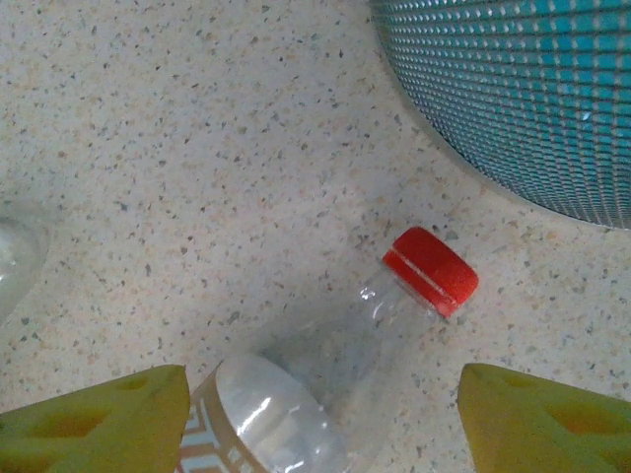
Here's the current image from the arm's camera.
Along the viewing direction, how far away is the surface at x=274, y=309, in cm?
About 17.2 cm.
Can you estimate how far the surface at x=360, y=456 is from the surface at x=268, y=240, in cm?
About 10.3 cm.
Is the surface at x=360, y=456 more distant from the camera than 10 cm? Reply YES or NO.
YES
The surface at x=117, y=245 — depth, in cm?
It's 18.2 cm away.
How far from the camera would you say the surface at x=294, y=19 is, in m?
The surface at x=294, y=19 sits about 0.168 m away.
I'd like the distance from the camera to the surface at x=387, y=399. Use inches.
The surface at x=387, y=399 sits about 6.5 in away.
